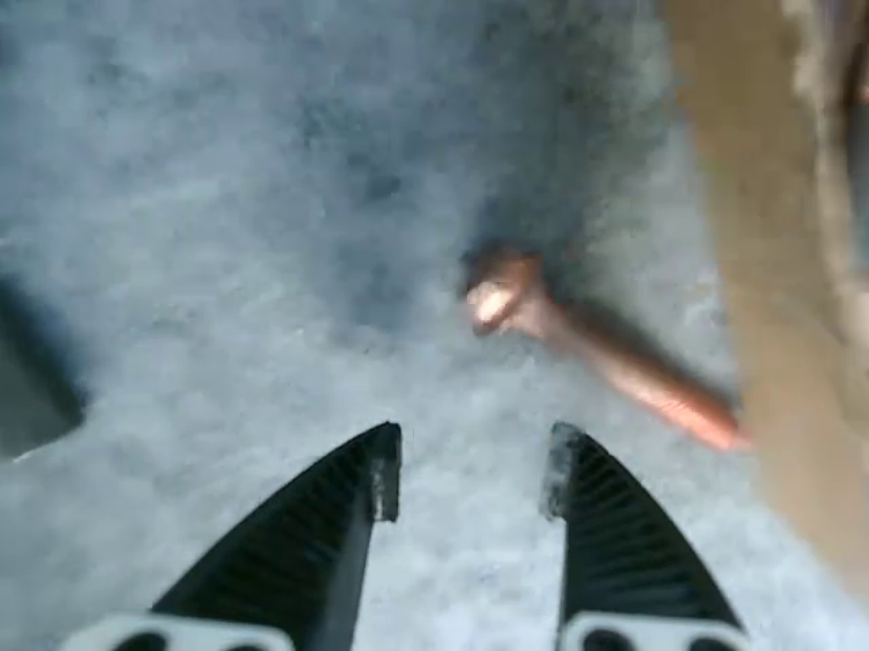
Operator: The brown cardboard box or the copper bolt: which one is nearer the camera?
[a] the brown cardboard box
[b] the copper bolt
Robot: a
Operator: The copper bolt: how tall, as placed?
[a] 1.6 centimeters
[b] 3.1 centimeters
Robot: a
